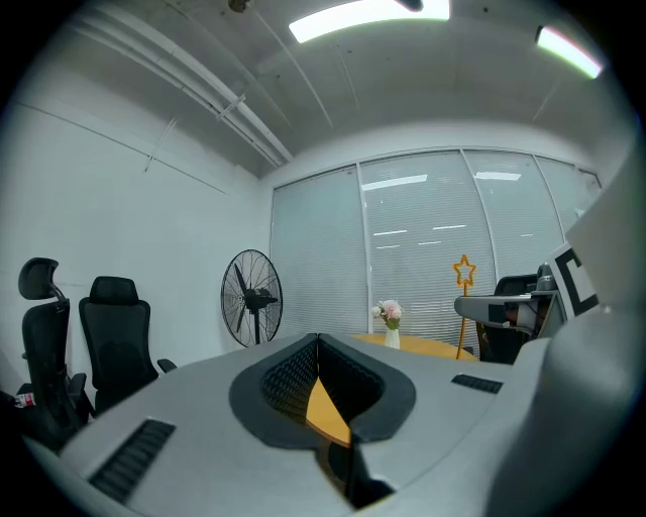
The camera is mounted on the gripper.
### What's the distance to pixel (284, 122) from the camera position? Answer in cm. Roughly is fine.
I'd estimate 194 centimeters.

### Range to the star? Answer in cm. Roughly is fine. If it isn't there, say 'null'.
The camera is 100 centimeters from the star.

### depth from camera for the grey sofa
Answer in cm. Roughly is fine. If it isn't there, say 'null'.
null

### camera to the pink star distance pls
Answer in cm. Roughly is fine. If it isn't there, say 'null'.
null

